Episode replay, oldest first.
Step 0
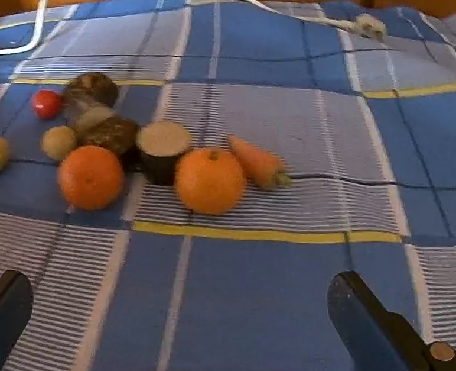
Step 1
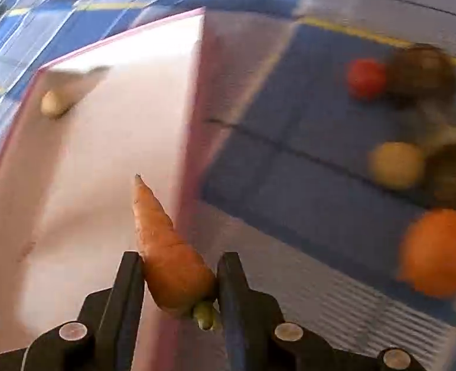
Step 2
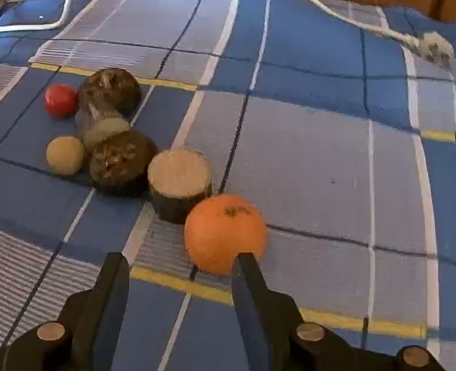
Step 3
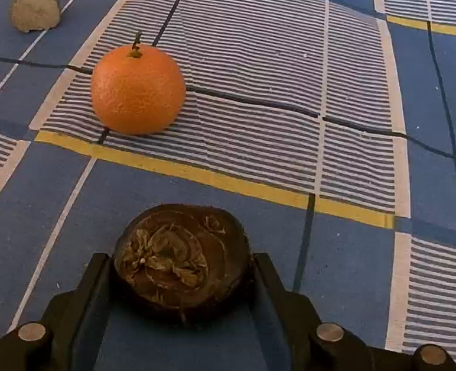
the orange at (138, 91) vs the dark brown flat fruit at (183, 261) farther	The orange
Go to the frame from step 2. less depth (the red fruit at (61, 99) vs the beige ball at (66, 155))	The beige ball
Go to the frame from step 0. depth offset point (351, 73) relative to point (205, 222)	0.104 m
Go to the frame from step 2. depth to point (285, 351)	0.074 m
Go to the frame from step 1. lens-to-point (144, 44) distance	0.289 m
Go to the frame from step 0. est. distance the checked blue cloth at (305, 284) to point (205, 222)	0.069 m
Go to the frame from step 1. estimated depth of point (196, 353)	0.174 m
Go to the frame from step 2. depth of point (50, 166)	0.210 m
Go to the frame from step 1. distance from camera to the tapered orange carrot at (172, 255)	0.119 m
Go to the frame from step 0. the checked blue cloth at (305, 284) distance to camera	0.186 m
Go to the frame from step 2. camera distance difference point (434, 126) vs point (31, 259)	0.072 m
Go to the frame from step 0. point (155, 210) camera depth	0.219 m
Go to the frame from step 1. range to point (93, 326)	0.080 m
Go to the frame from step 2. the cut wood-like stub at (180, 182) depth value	0.190 m
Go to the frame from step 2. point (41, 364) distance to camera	0.061 m
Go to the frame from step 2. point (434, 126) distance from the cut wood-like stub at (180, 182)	0.205 m
